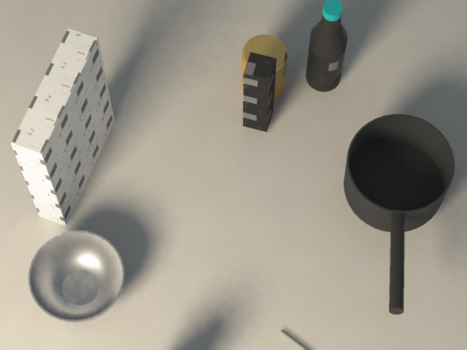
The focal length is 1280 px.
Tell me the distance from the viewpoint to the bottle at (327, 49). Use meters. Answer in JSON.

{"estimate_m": 2.04}

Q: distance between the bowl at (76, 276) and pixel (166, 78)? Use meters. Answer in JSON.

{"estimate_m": 0.38}

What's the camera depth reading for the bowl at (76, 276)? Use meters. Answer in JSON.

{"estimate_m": 2.04}

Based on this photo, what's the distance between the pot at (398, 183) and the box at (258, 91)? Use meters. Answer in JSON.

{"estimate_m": 0.29}

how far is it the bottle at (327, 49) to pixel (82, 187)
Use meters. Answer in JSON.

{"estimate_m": 0.46}

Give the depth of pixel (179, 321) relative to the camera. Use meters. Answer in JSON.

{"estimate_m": 2.02}

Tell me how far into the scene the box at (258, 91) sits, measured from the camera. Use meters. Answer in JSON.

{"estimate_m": 2.01}

